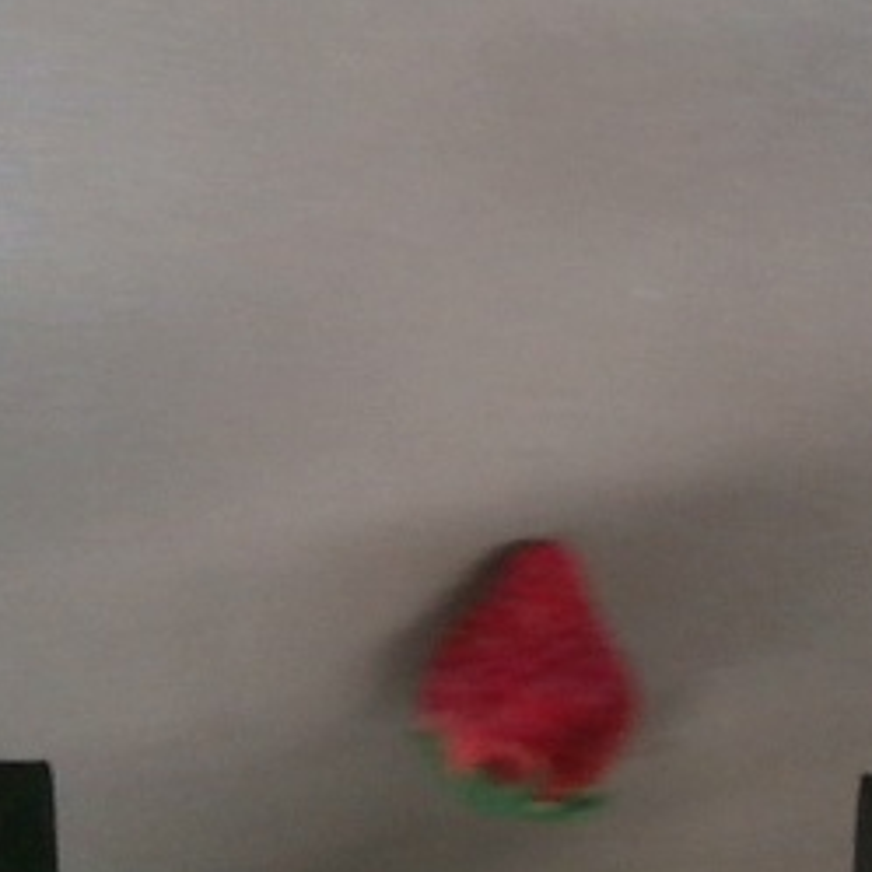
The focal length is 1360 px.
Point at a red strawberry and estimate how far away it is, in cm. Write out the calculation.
Pixel: (527, 705)
Endpoints: (477, 595), (576, 808)
Size in the image = √((576 - 477)² + (808 - 595)²) = 235 px
Actual size ≈ 3.4 cm
Depth = focal length · actual size / size in the image = 1360 · 3.4 / 235 = 19.7 cm
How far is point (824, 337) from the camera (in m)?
0.204
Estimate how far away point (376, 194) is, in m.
0.198
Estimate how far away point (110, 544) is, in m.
0.205
